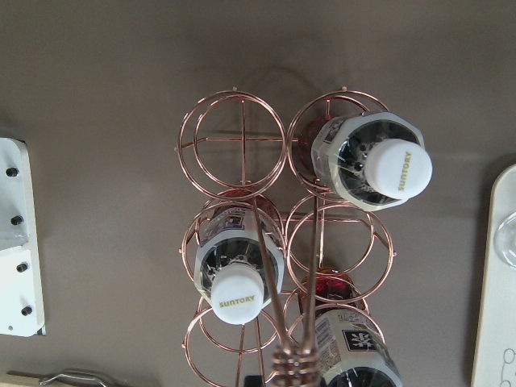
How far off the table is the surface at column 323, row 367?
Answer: about 0.172 meters
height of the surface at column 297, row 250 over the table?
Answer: about 0.000 meters
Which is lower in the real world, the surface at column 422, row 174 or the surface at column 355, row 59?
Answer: the surface at column 355, row 59
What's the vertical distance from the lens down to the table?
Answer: about 0.413 meters
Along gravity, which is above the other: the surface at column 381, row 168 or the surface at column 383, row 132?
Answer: the surface at column 381, row 168
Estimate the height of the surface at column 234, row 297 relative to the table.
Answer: about 0.221 meters
